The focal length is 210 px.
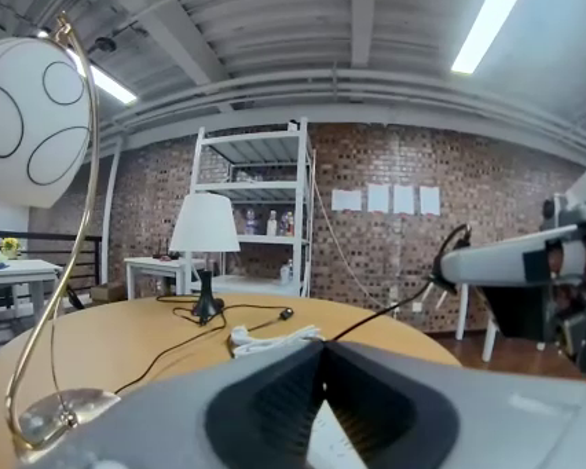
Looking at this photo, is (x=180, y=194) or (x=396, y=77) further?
(x=180, y=194)

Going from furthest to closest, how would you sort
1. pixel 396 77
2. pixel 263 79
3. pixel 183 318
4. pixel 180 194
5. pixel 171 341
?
pixel 180 194 → pixel 263 79 → pixel 396 77 → pixel 183 318 → pixel 171 341

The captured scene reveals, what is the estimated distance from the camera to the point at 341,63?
5.603ft

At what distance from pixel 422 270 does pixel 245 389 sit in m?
2.105

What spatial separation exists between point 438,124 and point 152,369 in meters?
2.687

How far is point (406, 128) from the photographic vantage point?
5.958ft

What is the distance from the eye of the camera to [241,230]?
206.2 centimetres

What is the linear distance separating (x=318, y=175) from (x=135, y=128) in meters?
2.740

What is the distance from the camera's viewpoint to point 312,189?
1965 mm

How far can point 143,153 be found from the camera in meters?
2.417

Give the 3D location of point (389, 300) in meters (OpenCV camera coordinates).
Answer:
(0.914, 0.630, 1.770)

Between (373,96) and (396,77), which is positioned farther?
(373,96)

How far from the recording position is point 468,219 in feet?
5.413

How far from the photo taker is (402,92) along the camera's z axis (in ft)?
5.036

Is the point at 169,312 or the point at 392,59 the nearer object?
the point at 169,312

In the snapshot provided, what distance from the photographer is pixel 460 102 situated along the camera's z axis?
1421 mm

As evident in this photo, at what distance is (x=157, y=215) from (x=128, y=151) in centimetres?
121.9

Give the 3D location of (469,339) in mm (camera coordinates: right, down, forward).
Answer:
(1784, 1074, 1522)

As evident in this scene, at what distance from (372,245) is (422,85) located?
1.647m

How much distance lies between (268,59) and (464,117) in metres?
2.192

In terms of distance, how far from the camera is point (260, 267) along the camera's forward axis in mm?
2001

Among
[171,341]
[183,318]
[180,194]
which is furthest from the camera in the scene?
[180,194]

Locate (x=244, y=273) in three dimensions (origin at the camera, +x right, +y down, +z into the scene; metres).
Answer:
(-0.491, 0.383, 2.028)
